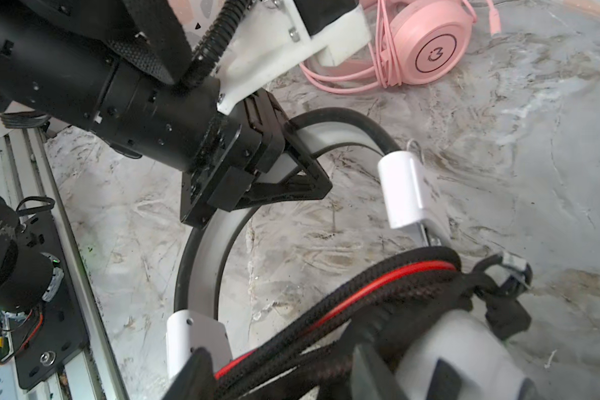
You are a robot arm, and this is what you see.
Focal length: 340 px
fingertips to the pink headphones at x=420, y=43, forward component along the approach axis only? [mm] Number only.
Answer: 345
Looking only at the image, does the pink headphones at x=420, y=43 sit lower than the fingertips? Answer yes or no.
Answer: No
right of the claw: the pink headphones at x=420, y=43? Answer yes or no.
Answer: Yes
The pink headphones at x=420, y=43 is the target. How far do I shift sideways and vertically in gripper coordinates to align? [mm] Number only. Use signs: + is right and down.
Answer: [162, -33]
